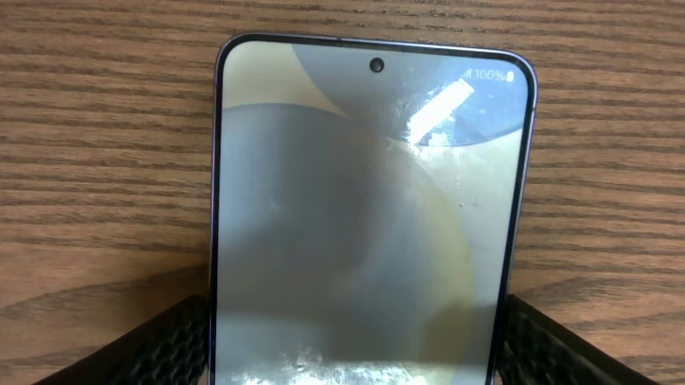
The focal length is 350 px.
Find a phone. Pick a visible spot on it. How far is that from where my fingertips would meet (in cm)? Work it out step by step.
Where the fingertips would meet: pixel (340, 316), depth ≈ 9.5 cm
Phone: pixel (371, 129), depth ≈ 8.2 cm
Forward = object depth − fingertip depth = 8.2 − 9.5 = -1.3 cm
Right of the fingertips ≈ 0.8 cm
Down from the fingertips ≈ -4.9 cm
Total distance = √(forward² + right² + down²) = √((-1.3)² + 0.8² + (-4.9)²) = 5.1 cm
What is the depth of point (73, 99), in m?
0.09
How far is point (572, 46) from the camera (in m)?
0.09
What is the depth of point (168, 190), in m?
0.09
